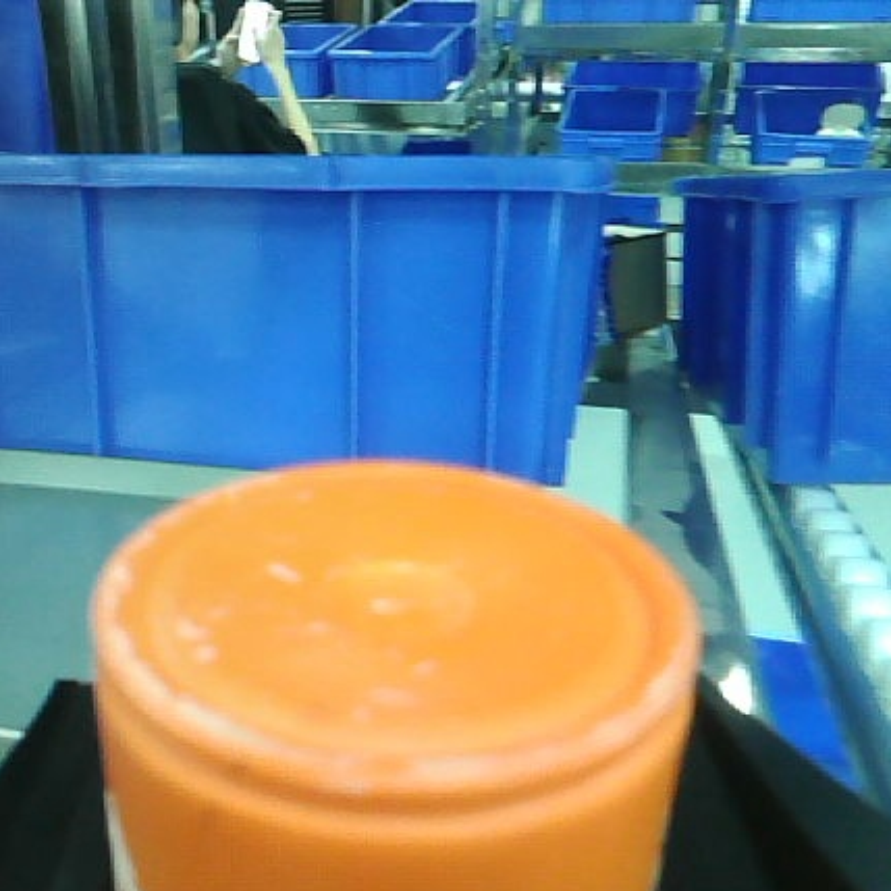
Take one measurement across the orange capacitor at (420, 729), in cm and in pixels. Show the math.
Actual size ≈ 4.6 cm
Opposite edges: (100, 729), (690, 729)
Size in the image = 690 − 100 = 590 px
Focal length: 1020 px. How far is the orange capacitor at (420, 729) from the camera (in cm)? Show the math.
Depth = focal length × actual size ÷ size in the image = 1020 × 4.6 ÷ 590 = 8.0 cm
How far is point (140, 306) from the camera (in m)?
0.512
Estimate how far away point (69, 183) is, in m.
0.499
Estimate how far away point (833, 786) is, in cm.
9.4
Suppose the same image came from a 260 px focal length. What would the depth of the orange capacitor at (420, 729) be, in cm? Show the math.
Depth = focal length × actual size ÷ size in the image = 260 × 4.6 ÷ 590 = 2.0 cm
